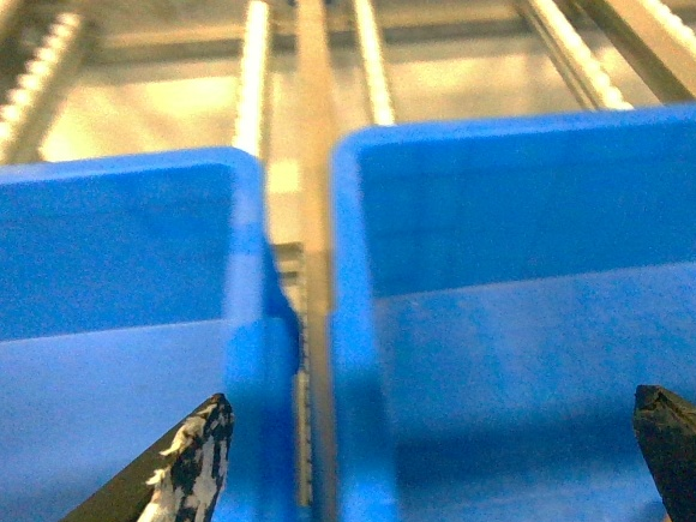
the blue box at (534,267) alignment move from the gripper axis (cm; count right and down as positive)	[10.9, 10.4]
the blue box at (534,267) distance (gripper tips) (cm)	31.7
